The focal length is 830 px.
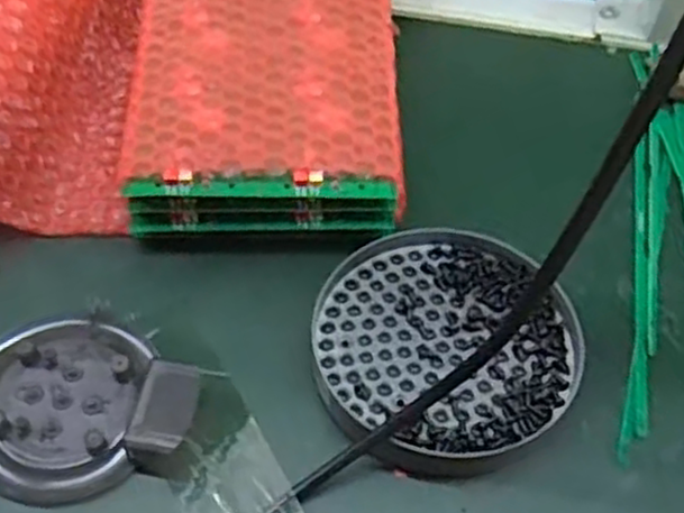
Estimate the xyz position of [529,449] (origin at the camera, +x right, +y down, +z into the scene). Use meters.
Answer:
(0.079, 0.082, 0.354)

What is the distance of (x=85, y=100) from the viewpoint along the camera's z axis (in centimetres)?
45.9

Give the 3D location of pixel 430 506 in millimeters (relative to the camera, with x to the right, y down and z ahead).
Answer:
(36, 102, 336)

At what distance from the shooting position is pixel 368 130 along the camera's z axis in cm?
40.2

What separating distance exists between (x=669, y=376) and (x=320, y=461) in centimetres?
16.1

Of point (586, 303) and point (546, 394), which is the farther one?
point (586, 303)

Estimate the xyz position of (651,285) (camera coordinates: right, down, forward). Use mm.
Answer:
(146, 15, 409)

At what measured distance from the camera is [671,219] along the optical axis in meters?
0.434

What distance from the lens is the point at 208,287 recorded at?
15.96 inches

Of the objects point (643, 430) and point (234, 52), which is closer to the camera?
point (643, 430)

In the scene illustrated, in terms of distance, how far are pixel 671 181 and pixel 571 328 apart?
12.2 cm

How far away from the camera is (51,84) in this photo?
0.441m

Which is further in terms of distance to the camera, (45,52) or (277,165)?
(45,52)

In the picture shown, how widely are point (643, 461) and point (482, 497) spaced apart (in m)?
0.070

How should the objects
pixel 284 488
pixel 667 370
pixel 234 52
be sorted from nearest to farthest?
pixel 284 488
pixel 667 370
pixel 234 52

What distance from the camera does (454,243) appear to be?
0.404 m

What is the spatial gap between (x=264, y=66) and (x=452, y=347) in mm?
167

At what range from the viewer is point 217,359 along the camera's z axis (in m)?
0.375

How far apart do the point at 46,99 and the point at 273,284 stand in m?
0.158

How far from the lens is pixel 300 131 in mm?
397

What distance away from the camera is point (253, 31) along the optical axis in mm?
439

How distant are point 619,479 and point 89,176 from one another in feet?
0.953

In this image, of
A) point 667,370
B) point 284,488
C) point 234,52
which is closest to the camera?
point 284,488
